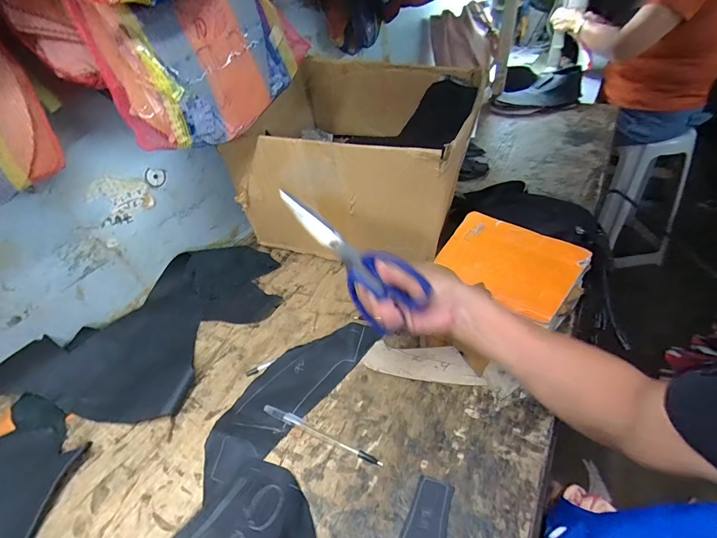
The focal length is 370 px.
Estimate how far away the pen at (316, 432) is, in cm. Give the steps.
Edges: (264, 406), (382, 463)
Real span across the view ≈ 15.4 cm
Apparent span = √((382 − 264)² + (463 − 406)²) = 131 px
Depth = focal length × real span / apparent span = 370 × 15.4 / 131 = 43.5 cm
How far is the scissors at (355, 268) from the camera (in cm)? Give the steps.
Edges: (280, 189), (411, 310)
Real span across the view ≈ 18.8 cm
Apparent span = √((411 − 280)² + (310 − 189)²) = 178 px
Depth = focal length × real span / apparent span = 370 × 18.8 / 178 = 39.1 cm
